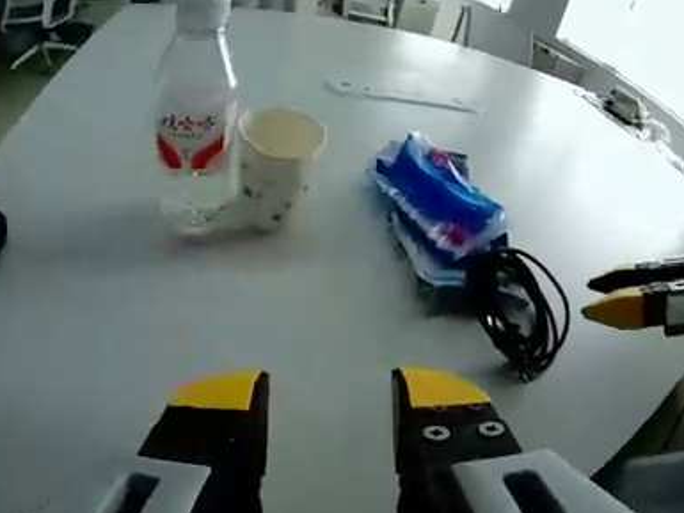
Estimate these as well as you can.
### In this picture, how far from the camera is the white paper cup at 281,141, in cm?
30.3

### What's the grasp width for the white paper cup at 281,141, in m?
0.051

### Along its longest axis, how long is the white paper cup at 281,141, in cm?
9.5

